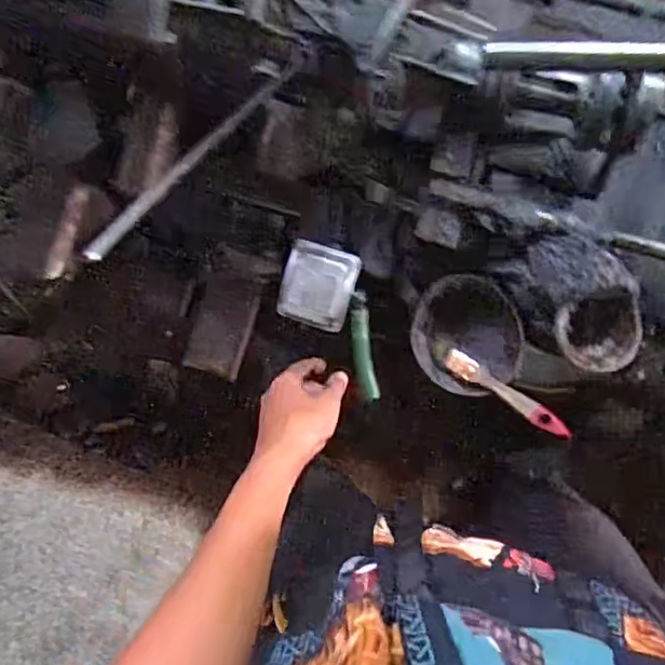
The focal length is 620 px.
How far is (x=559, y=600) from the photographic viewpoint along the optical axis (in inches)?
17.02

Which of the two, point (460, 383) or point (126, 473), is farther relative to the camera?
point (126, 473)

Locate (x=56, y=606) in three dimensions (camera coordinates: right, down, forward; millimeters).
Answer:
(-381, 378, 861)

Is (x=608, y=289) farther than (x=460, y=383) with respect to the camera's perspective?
No

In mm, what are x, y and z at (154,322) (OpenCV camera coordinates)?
(-384, -22, 1348)

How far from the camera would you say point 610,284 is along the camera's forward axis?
588 mm

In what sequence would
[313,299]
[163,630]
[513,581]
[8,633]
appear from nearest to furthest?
[163,630] → [513,581] → [313,299] → [8,633]

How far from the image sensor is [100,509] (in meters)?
1.169

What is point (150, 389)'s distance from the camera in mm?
1352

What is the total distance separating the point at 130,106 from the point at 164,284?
67.8cm

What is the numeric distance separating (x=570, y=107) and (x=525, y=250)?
0.433 ft

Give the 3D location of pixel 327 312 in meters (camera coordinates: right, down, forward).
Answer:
(-0.005, -0.022, 0.672)

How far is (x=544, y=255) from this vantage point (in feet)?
1.942

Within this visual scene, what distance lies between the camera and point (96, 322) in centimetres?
130.7

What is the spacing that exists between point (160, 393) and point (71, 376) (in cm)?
18.3

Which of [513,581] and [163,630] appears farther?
[513,581]

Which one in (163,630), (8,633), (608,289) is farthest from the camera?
(8,633)

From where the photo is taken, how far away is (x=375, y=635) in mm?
317

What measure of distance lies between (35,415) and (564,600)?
3.686 ft

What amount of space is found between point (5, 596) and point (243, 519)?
1.921 feet

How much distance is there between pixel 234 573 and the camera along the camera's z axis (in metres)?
0.425

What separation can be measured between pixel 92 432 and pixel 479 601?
3.492ft

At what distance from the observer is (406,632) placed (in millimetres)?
334
